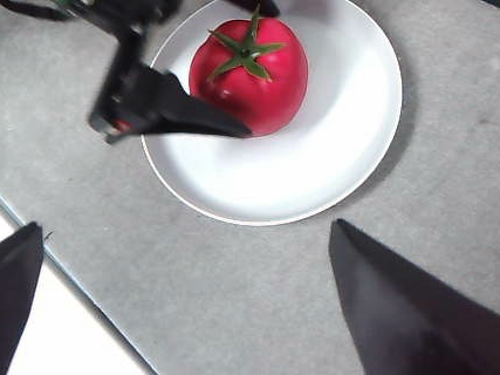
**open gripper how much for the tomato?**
About 7.4 centimeters

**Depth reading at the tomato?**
About 32.4 centimeters

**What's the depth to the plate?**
About 35.1 centimeters

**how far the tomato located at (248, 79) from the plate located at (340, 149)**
About 8.3 centimeters

